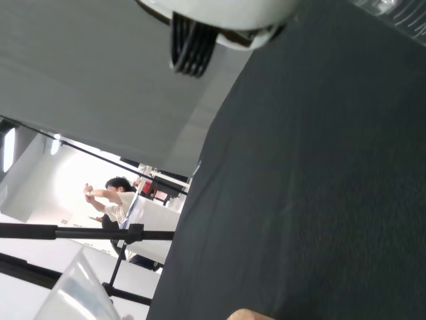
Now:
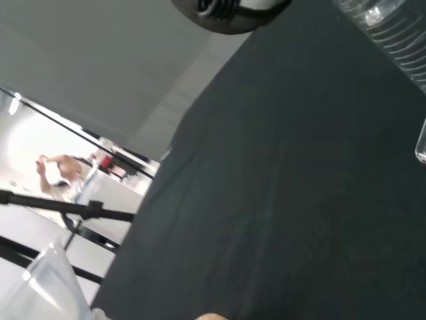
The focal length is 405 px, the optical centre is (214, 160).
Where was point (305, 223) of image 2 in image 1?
[323, 208]
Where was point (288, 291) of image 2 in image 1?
[313, 277]
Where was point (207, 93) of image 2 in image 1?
[227, 103]
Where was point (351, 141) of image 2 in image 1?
[358, 119]
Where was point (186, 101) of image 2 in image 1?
[211, 115]
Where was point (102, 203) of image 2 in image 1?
[142, 225]
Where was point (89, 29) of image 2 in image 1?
[110, 61]
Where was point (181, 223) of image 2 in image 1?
[214, 231]
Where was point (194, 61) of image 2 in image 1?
[212, 74]
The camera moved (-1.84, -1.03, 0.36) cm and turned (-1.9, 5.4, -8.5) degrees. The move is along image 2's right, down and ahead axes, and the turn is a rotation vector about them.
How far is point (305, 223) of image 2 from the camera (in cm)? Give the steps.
Same point in image 1: (323, 208)
Lens distortion: small
With the camera's turn undone = (323, 208) rotated by (1.9, -5.4, 8.5) degrees = (276, 206)
Parallax in x = 276 - 305 = -29 px
Pixels from centre = 276 - 214 = 62 px
Depth = (focal length * move right - pixels from centre * move ahead) / parallax = (405 * (-1.84) - 62 * 0.36) / (-29) = (-745.2 - 22.32) / (-29) = -767.52 / (-29) = 26.5 cm
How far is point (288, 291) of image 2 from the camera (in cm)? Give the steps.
Same point in image 1: (313, 277)
Lens distortion: small
With the camera's turn undone = (313, 277) rotated by (1.9, -5.4, 8.5) degrees = (256, 271)
Parallax in x = 256 - 288 = -32 px
Pixels from centre = 256 - 214 = 42 px
Depth = (focal length * move right - pixels from centre * move ahead) / parallax = (405 * (-1.84) - 42 * 0.36) / (-32) = (-745.2 - 15.12) / (-32) = -760.32 / (-32) = 23.8 cm
